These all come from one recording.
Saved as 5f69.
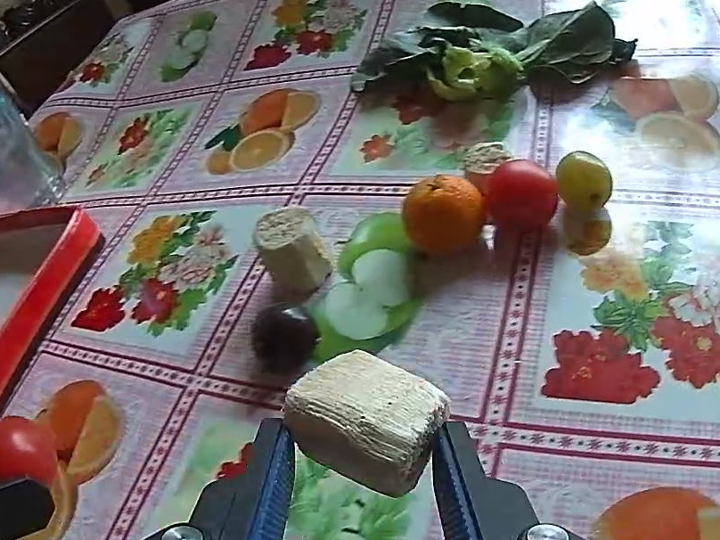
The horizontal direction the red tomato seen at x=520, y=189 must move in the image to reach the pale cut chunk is left.
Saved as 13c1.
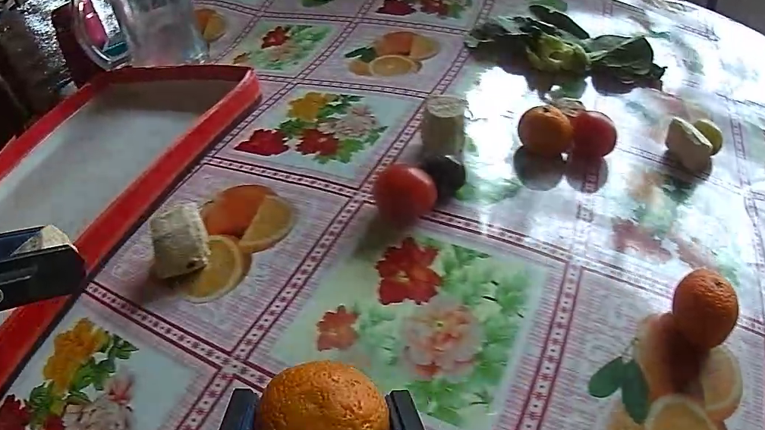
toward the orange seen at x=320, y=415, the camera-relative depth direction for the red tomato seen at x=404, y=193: closer
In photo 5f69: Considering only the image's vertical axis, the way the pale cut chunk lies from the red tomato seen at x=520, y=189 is down.
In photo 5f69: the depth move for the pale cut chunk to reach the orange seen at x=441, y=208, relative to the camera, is farther
